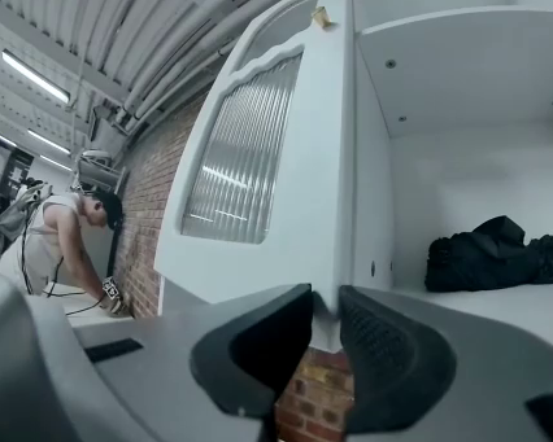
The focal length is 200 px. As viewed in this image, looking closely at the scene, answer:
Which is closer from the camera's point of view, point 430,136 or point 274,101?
point 274,101

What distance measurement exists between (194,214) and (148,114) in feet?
7.45

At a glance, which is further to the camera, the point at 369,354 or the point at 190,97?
the point at 190,97

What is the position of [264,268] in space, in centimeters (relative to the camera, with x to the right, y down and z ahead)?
(-1.0, 3.6, 15.0)

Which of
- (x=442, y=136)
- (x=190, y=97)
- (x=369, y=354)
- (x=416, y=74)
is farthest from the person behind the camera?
(x=190, y=97)

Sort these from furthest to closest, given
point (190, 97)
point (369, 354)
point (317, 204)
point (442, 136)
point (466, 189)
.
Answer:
point (190, 97) → point (442, 136) → point (466, 189) → point (317, 204) → point (369, 354)

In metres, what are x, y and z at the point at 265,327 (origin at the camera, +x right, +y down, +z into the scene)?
(-0.006, 0.043, 0.078)

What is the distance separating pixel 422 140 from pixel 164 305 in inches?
21.31

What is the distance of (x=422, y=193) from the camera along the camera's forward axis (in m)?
0.28

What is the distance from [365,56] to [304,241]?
0.850ft

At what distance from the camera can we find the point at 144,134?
243.4cm

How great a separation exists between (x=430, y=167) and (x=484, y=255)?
19.5 cm

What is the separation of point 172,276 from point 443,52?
1.485ft

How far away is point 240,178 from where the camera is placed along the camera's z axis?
221 millimetres

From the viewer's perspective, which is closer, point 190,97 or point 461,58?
point 461,58

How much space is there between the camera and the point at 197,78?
1.35 m

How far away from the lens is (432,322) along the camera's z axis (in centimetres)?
5.3

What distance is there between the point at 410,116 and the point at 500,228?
0.25 metres

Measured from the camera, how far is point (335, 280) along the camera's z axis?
0.12m

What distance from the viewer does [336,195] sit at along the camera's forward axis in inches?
4.77

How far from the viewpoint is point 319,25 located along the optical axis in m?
0.17

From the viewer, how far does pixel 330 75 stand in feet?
0.45

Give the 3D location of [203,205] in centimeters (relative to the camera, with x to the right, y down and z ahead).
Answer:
(-9.6, -1.9, 25.9)
